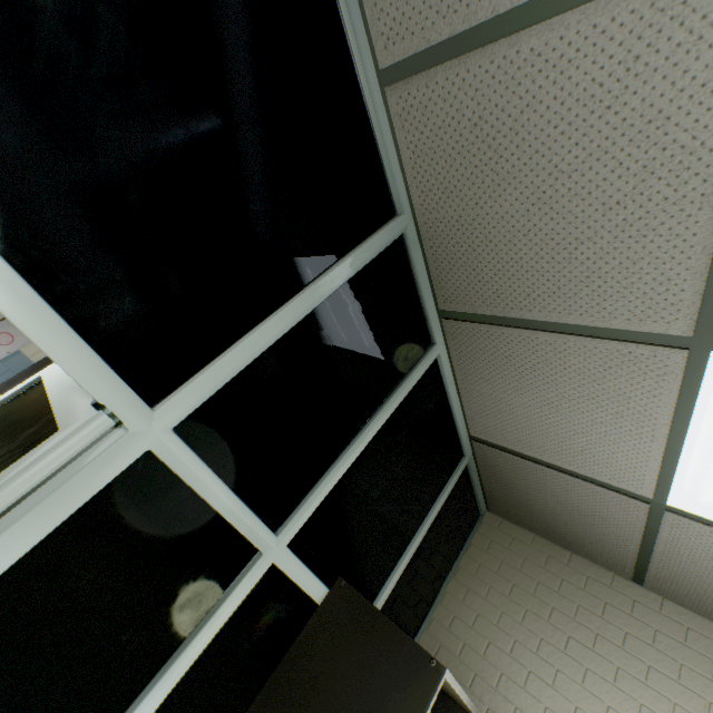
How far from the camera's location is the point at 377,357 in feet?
5.27

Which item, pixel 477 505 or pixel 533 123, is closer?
pixel 533 123

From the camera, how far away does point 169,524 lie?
1.05 meters

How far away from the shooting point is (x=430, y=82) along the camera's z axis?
1.16m

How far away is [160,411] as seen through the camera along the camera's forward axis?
3.11 ft

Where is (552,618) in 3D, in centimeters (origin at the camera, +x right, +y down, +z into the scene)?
(127, 170, 231)

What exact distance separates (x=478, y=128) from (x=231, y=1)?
779 mm

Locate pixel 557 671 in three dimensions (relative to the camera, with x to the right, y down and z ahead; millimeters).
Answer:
(1194, 1869, 2117)

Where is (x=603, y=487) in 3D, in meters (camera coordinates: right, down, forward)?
(1.31, 0.70, 1.90)

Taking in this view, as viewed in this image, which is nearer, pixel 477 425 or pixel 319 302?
pixel 319 302

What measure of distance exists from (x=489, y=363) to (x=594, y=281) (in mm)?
671

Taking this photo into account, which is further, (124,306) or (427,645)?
(427,645)

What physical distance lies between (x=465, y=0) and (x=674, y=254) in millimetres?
934

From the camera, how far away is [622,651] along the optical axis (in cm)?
209

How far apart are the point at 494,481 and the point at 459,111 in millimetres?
2299

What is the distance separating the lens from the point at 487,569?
2.64 meters

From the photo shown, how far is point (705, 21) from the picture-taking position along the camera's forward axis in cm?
76

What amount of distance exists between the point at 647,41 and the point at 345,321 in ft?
3.62

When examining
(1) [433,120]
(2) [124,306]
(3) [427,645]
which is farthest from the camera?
(3) [427,645]

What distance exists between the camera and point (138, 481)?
969 millimetres

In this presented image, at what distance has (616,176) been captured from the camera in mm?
1020

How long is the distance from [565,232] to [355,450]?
1.15m

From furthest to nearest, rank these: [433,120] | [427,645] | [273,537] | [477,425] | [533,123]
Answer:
[427,645] > [477,425] > [273,537] > [433,120] > [533,123]
